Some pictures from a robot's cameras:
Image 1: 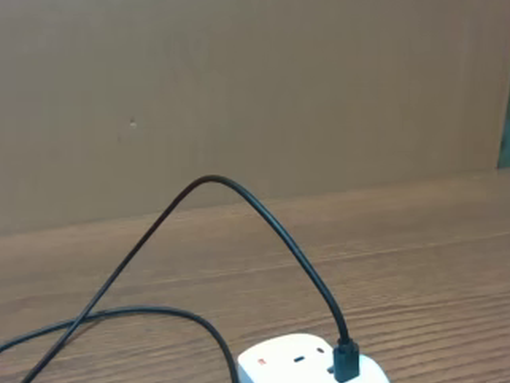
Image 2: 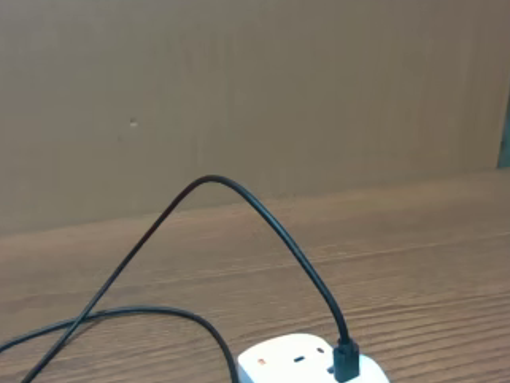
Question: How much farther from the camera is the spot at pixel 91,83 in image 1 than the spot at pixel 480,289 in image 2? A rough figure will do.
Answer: 125 millimeters

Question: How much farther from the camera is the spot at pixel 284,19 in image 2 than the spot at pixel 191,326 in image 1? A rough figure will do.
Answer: 172 millimeters

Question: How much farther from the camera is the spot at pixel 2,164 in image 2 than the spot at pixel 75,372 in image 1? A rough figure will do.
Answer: 207 millimeters

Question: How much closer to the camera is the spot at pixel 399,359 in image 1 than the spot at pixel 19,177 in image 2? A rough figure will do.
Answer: 217 millimeters

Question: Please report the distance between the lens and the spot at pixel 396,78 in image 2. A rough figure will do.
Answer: Roughly 637 millimeters

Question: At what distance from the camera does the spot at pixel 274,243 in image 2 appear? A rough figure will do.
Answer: Roughly 541 millimeters

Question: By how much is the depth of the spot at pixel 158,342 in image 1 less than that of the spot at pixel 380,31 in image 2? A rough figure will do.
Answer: 217 millimeters

